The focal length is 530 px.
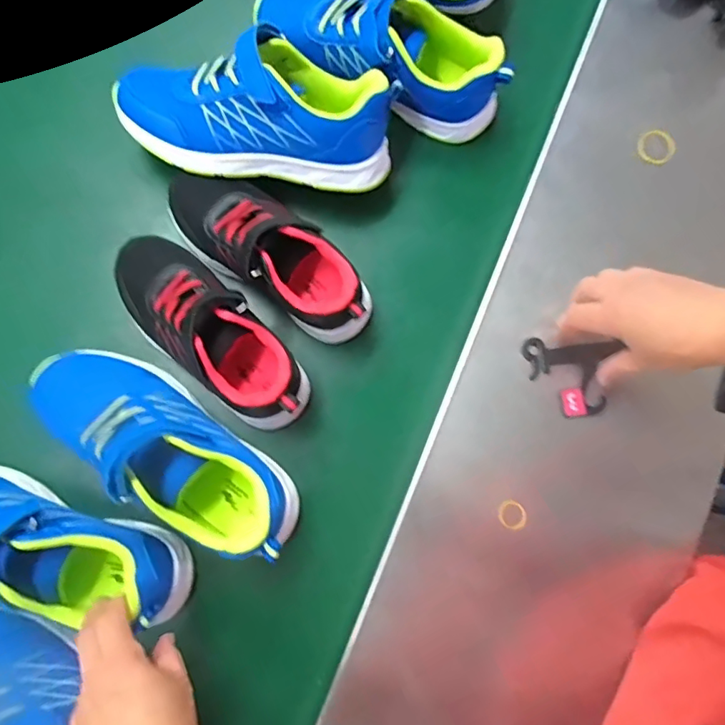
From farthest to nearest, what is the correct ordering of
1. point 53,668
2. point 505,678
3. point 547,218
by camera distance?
point 547,218 → point 505,678 → point 53,668

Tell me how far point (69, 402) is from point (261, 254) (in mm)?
191

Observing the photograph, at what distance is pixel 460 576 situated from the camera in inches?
17.51

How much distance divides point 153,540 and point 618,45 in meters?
0.635

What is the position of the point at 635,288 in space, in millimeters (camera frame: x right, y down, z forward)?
(201, -54, 390)

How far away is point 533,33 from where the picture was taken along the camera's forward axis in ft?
1.800

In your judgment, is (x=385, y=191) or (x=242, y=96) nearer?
(x=242, y=96)

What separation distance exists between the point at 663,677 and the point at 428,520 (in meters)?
0.191

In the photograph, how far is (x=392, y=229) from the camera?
520 millimetres

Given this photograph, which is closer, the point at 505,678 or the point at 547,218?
the point at 505,678

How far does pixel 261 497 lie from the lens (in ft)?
1.317

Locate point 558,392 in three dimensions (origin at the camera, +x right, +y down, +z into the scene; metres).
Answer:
(0.171, 0.027, 0.464)

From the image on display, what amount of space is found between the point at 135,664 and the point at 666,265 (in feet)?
1.760

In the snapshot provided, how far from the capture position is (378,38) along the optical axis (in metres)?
0.445

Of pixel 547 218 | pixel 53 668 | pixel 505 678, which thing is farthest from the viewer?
pixel 547 218

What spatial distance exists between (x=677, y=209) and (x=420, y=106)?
0.869ft

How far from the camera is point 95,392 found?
43.0cm

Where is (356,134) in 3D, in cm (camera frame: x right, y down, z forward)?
(-0.5, -18.8, 43.7)

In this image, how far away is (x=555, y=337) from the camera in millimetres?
480

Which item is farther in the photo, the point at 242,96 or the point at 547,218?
the point at 547,218

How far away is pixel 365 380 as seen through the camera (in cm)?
49.1

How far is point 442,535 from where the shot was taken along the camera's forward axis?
447 millimetres
